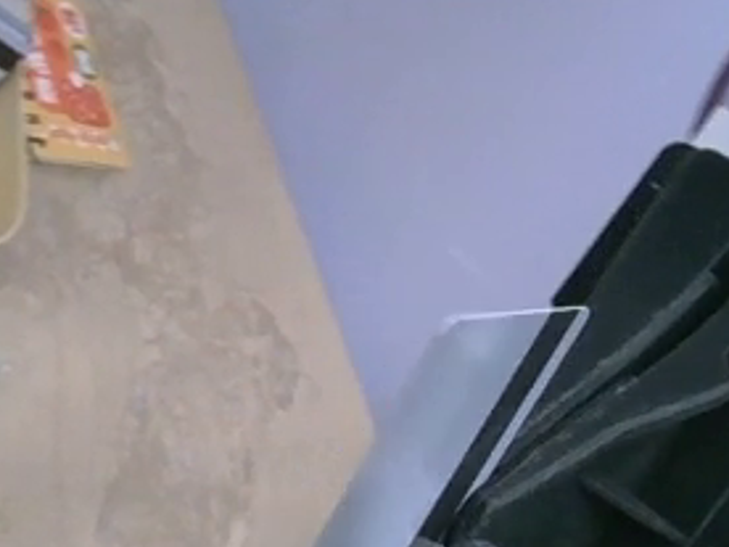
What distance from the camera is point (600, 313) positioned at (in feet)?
0.816

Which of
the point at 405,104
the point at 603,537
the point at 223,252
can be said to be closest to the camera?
the point at 603,537

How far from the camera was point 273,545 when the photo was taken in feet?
2.151

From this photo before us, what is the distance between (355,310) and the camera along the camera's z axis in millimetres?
831

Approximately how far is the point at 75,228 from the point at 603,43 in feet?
1.157

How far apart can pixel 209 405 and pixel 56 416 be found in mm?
131

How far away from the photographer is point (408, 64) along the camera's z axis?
79.1cm

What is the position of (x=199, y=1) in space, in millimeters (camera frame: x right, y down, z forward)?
(-116, -185, 793)

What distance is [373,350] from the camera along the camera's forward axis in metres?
0.829

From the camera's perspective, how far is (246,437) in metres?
0.669

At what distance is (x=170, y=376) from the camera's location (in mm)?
621

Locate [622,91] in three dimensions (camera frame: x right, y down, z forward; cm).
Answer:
(15.7, -11.1, 73.7)

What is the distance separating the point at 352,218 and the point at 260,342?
147 mm

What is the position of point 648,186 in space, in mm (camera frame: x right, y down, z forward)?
(66, -20, 278)

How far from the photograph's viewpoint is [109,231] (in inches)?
24.18

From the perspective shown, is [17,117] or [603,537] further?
[17,117]

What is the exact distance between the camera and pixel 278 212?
2.594 ft

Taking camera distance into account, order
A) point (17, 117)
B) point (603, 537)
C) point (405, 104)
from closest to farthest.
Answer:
point (603, 537) < point (17, 117) < point (405, 104)

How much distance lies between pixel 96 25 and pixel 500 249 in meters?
0.302

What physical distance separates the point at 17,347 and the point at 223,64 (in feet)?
1.082

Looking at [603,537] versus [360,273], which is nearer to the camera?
[603,537]

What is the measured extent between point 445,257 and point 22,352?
1.158 feet

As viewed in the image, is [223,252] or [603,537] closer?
[603,537]
